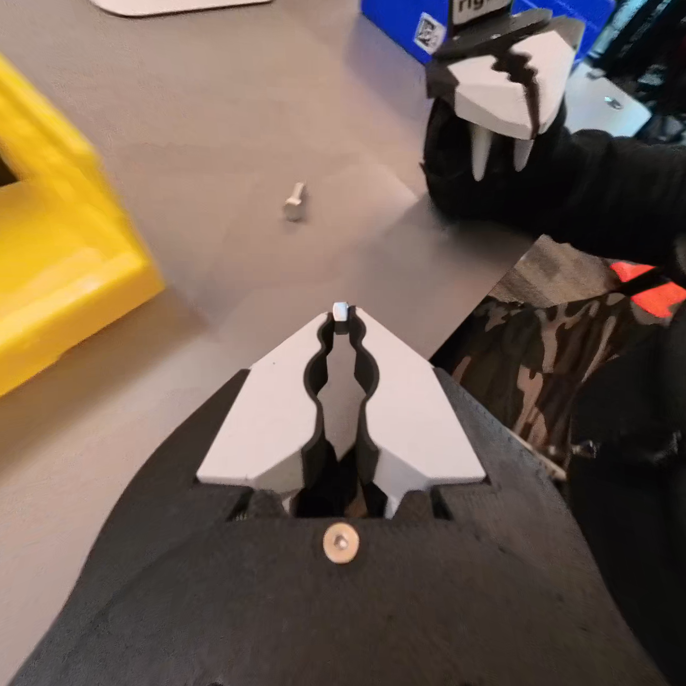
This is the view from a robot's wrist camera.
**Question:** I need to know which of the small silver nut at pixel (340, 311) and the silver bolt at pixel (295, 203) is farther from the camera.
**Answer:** silver bolt

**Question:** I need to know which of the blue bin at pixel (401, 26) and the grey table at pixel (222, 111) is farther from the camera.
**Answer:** blue bin

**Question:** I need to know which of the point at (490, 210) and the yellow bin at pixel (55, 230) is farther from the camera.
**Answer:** point at (490, 210)

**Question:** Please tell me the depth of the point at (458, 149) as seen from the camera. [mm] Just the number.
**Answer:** 219

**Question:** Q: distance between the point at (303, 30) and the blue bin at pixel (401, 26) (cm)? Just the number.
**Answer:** 14.1

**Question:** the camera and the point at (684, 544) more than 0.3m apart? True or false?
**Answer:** False.

